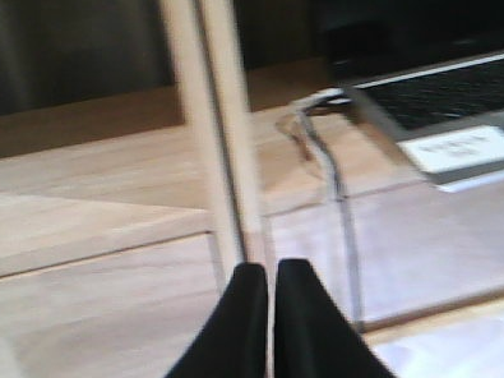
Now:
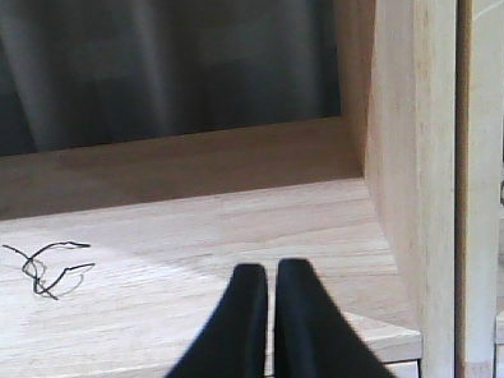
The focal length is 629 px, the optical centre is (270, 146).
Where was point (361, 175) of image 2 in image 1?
[184, 122]
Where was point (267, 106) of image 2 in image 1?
[116, 83]
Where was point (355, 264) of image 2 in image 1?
[169, 178]
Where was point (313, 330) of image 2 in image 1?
on the gripper
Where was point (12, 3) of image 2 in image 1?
out of view
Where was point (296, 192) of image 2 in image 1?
[131, 138]
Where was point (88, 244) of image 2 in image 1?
out of view
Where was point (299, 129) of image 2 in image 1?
[140, 97]
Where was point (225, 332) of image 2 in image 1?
on the gripper
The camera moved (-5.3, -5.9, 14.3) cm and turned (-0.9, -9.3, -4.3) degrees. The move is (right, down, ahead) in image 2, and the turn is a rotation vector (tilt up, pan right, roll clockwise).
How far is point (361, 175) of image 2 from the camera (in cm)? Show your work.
Match in image 1: (184, 122)
Lens distortion: small
With the camera's turn undone = (184, 122) rotated by (0.9, 9.3, 4.3) degrees = (289, 110)
Shift in x = 289 − 361 = -72 px
Pixels from centre = 289 − 270 = 19 px
Depth = (focal length × move right − pixels from centre × move ahead) / shift = (629 × (-5.3) − 19 × 14.3) / (-72) = (-3333.7 − 271.7) / (-72) = -3605.4 / (-72) = 50.1 cm
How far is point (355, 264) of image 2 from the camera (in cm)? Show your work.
Match in image 1: (169, 178)
Lens distortion: small
With the camera's turn undone = (169, 178) rotated by (0.9, 9.3, 4.3) degrees = (270, 164)
Shift in y = 164 − 264 = -100 px
Pixels from centre = 164 − 146 = 18 px
Depth = (focal length × move down − pixels from centre × move ahead) / shift = (629 × (-5.9) − 18 × 14.3) / (-100) = (-3711.1 − 257.4) / (-100) = -3968.5 / (-100) = 39.7 cm
